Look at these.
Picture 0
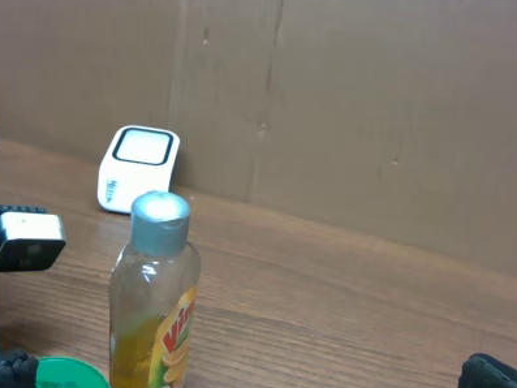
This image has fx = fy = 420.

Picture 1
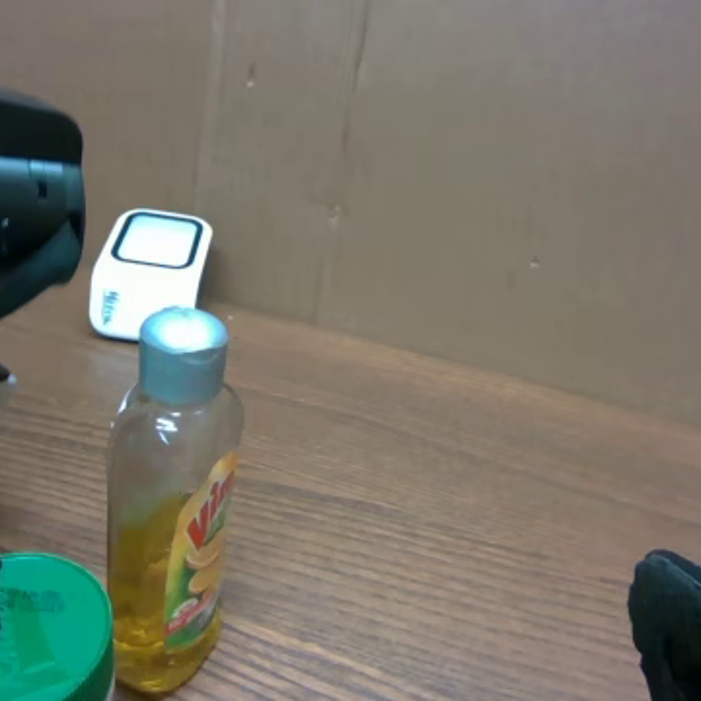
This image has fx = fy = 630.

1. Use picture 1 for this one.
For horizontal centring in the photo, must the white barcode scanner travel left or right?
right
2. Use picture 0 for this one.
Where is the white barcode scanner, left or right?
left
